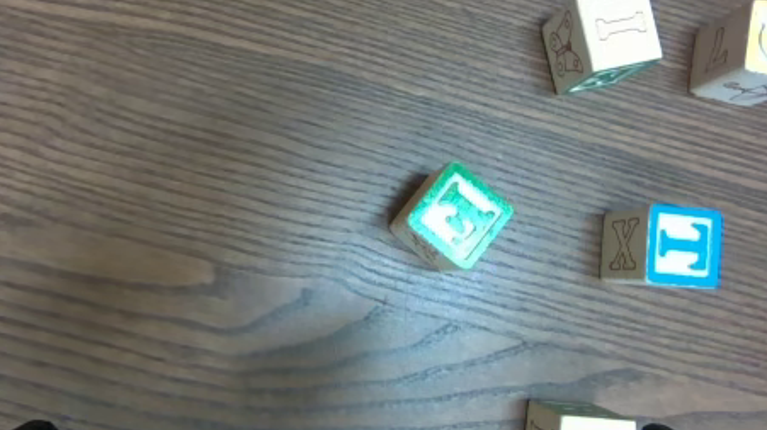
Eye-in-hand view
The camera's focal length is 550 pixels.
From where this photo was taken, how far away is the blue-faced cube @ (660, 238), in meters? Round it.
0.21 m.
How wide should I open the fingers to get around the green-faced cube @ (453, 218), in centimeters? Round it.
3 cm.
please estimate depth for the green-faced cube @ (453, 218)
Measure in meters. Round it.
0.20 m.
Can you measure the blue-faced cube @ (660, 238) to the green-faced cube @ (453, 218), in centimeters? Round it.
8 cm.
